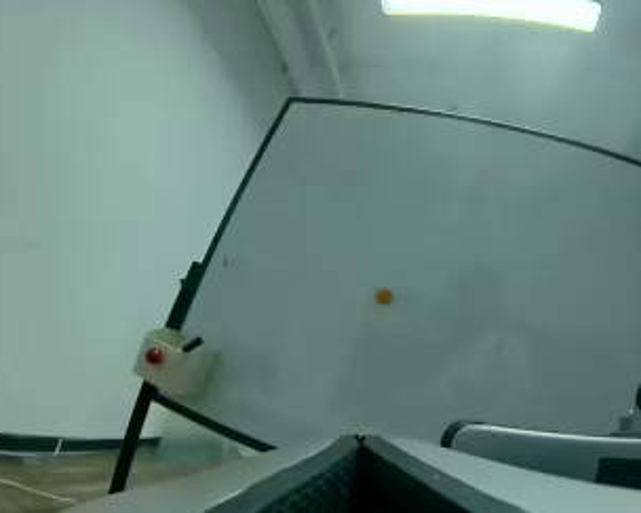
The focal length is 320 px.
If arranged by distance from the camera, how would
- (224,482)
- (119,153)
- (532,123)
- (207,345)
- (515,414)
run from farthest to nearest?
(532,123)
(119,153)
(207,345)
(515,414)
(224,482)

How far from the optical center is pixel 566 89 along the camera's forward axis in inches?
82.14

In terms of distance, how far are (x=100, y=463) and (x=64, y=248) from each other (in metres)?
1.46

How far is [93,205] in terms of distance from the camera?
64.00 inches

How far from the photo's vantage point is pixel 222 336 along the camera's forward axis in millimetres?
681

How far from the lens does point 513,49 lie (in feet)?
6.62

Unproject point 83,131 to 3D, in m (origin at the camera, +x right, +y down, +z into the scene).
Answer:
(-1.253, -0.669, 1.460)

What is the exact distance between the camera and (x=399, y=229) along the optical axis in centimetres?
70.0

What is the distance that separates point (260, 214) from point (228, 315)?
26.1 centimetres

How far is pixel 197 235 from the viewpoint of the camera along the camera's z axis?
7.952 feet

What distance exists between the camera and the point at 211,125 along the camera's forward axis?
2.29m

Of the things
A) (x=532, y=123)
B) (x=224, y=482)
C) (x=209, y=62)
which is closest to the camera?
(x=224, y=482)

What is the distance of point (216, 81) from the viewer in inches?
86.48

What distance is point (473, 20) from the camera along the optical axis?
1.96 meters

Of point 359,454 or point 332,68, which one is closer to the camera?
point 359,454

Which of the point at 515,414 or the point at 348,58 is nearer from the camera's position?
the point at 515,414

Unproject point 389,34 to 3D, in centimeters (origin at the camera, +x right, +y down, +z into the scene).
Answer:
(51.8, -182.4, 231.1)

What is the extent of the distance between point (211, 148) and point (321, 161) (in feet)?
5.98

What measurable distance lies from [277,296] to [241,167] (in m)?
2.26

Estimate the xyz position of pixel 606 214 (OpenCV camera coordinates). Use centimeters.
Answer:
(69.6, -12.0, 60.7)

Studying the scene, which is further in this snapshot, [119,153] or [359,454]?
[119,153]

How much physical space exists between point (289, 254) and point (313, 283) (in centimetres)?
9.4

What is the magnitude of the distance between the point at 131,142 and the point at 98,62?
49.3 cm
